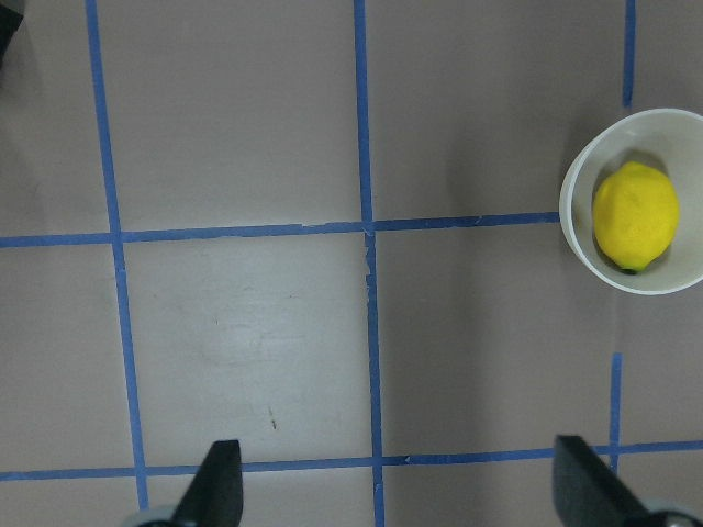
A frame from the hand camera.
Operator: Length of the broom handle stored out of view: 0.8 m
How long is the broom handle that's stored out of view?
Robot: 0.8 m
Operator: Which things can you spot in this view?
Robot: There is a white bowl, a yellow lemon, blue lines of tape on a grey surface, dark gripper fingers and a dark object in the top left corner.
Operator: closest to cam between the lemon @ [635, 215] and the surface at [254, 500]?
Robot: The lemon @ [635, 215].
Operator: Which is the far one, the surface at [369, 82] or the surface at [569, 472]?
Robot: The surface at [369, 82].
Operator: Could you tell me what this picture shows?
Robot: A gripper looks down on a grey surface marked with a grid of blue tape, where a white bowl holds a yellow lemon.
